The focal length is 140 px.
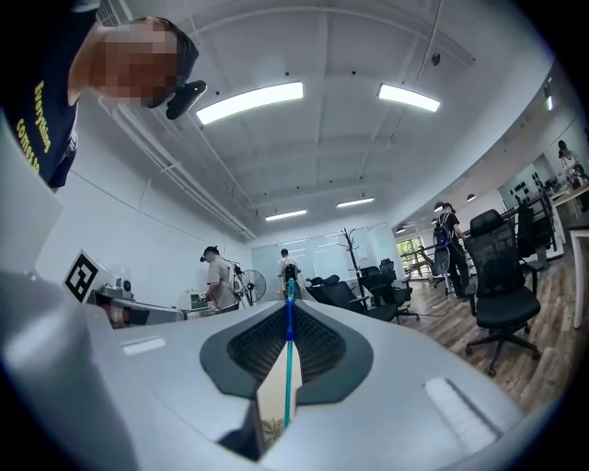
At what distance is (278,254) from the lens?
4917 millimetres

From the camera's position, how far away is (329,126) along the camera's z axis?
245.8 cm

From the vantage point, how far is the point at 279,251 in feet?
16.219

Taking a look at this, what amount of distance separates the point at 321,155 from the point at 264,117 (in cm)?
159.5

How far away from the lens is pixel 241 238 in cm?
500.0

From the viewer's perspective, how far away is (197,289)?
227.0 cm

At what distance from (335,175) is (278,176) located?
5.765ft

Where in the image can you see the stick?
(289, 368)

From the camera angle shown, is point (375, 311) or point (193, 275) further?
point (193, 275)

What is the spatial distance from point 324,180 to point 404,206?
286.4 centimetres

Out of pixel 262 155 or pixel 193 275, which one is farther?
pixel 262 155

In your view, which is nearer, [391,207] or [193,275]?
[193,275]

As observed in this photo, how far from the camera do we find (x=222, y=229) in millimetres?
3812

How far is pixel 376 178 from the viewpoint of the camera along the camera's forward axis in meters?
4.289

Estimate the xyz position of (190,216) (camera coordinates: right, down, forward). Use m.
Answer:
(-2.225, -0.355, 2.557)

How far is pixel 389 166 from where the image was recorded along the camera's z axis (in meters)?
3.801

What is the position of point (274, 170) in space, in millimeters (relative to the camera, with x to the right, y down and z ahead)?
(-520, -1660, 3483)

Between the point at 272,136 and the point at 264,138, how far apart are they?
0.579 feet
